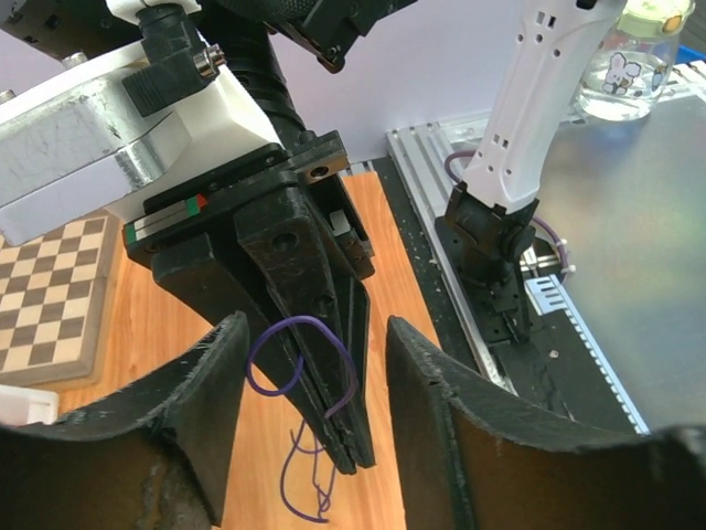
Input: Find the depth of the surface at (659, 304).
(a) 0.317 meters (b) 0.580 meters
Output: b
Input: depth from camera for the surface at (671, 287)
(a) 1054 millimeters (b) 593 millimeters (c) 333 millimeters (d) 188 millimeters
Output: b
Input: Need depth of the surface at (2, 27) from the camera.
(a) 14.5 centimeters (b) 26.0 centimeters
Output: a
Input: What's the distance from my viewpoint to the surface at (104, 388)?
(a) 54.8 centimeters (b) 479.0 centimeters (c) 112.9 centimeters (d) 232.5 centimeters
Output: a
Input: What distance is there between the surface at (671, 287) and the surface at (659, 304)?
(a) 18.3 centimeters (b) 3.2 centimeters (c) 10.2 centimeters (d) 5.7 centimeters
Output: b
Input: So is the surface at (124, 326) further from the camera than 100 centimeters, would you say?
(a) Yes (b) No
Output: b
